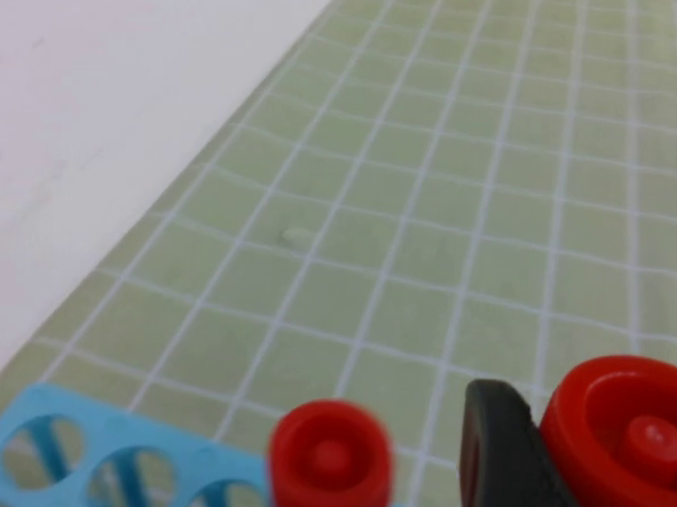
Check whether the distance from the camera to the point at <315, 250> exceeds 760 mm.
nope
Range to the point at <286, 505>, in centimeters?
13.3 cm
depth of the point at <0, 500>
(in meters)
0.185 m
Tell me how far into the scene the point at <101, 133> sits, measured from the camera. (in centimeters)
31.8 cm
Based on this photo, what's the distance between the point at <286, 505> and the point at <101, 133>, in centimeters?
23.3 cm
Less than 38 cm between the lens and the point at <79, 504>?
yep
